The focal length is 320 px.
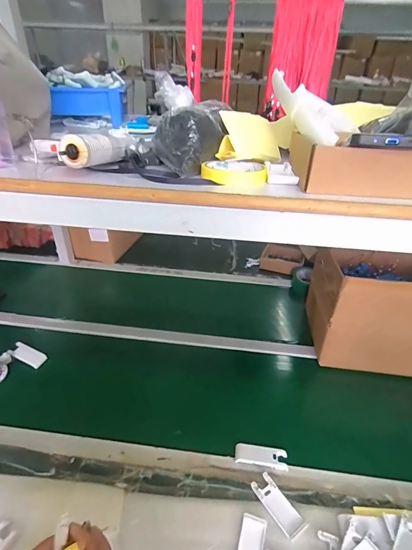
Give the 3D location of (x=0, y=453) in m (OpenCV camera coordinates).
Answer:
(-0.407, 0.353, 0.637)

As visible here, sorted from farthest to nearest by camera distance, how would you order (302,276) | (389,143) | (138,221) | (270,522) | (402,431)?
(302,276), (402,431), (270,522), (138,221), (389,143)

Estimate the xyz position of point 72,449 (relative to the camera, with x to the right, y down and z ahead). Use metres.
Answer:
(-0.270, 0.353, 0.655)

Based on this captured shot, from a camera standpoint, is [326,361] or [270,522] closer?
[270,522]

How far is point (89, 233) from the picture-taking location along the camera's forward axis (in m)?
1.18

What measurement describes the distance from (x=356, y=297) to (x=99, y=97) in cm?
77.5

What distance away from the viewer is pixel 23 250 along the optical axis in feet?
4.23

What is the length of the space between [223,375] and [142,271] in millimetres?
546

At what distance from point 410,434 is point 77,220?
0.83 m

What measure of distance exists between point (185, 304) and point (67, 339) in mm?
392

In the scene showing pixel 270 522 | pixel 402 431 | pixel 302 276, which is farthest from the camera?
pixel 302 276

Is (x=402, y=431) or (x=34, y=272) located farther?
(x=34, y=272)

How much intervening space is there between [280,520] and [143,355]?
19.43 inches

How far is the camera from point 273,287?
1.19 metres

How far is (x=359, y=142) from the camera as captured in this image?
1.120 ft

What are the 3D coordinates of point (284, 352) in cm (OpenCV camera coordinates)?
(22.1, 22.0, 91.1)

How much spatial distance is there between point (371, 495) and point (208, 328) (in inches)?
24.42

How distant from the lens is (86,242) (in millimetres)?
1212

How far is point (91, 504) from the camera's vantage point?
1.825 feet

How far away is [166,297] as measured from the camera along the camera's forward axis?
109.9 cm

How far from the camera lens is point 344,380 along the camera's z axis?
33.59 inches

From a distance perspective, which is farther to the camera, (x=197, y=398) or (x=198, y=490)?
(x=197, y=398)

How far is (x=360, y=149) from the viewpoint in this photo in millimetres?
356
